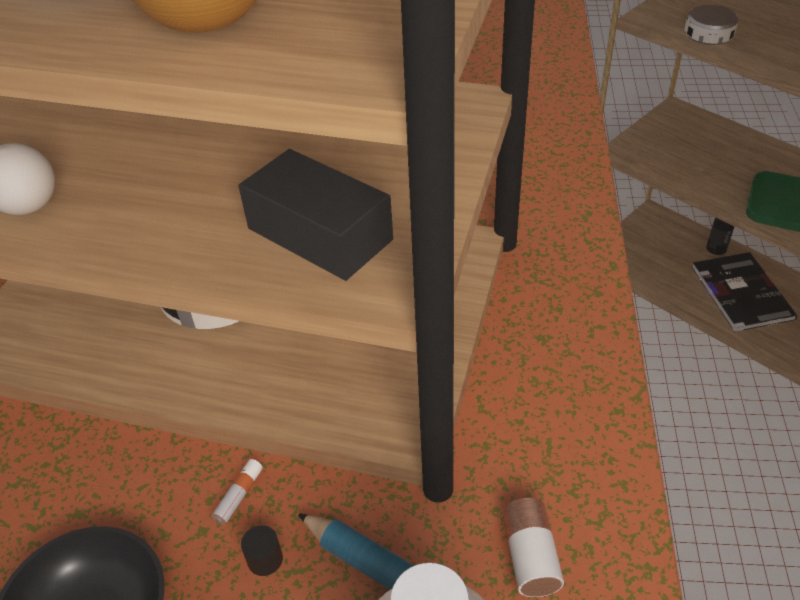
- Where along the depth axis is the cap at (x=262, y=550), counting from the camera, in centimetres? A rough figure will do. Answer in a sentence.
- It's about 48 cm away.
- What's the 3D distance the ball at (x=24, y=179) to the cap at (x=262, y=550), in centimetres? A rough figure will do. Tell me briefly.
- Roughly 26 cm.
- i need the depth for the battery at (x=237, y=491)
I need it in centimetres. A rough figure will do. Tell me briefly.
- Depth: 53 cm.
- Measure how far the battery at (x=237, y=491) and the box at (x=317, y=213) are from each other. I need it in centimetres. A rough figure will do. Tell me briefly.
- 19 cm or so.
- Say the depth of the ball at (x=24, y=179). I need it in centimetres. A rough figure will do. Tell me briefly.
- Maybe 48 cm.
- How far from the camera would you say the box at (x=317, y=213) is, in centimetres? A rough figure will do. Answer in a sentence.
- It's 44 cm away.
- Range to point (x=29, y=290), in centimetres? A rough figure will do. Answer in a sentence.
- It's roughly 65 cm from the lens.
